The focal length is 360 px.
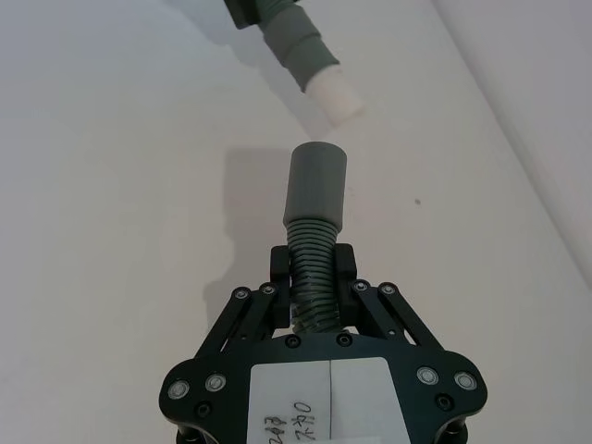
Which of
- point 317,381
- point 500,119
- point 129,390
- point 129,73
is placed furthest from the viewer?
point 500,119

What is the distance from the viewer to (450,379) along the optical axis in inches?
4.03

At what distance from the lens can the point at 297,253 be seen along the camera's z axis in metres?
0.164

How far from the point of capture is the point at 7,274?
20.5 centimetres

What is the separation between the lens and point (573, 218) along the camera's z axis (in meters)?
0.360

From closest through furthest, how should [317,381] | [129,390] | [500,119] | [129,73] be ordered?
[317,381], [129,390], [129,73], [500,119]

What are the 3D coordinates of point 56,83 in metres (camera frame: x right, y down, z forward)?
(-0.170, -0.097, 0.253)

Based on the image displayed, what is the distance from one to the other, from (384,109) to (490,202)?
0.130 meters

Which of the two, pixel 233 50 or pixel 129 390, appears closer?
pixel 129 390

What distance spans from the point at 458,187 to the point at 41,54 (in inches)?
13.64

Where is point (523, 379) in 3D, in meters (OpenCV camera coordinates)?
(0.177, 0.124, 0.283)

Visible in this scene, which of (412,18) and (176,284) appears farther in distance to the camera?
(412,18)

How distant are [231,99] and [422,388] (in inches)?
9.91

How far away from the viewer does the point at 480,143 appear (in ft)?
1.188

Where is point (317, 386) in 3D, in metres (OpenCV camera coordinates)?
(0.006, 0.046, 0.102)

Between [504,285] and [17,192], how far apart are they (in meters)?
0.363

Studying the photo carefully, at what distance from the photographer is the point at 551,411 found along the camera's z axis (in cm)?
28.1

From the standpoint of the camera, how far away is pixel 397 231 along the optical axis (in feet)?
0.965

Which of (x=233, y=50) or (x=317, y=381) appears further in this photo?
(x=233, y=50)

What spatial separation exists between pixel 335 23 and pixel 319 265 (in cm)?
29.6

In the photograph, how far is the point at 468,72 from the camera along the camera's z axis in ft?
1.304

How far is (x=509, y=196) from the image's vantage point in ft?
1.118

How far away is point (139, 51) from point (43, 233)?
0.509 feet
